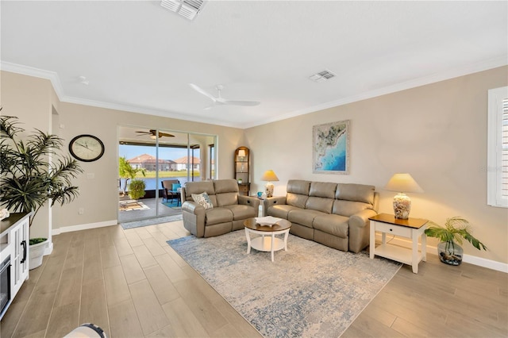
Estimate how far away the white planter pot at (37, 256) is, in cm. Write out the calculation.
Edges: (39, 242), (31, 270)
True size ≈ 38.2 cm
Apparent size = sqrt((39 - 31)^2 + (270 - 242)^2) = 29 px
Focal length ≈ 200 px
Distance = focal length * true size / apparent size = 200 * 38.2 / 29 = 263.4 cm
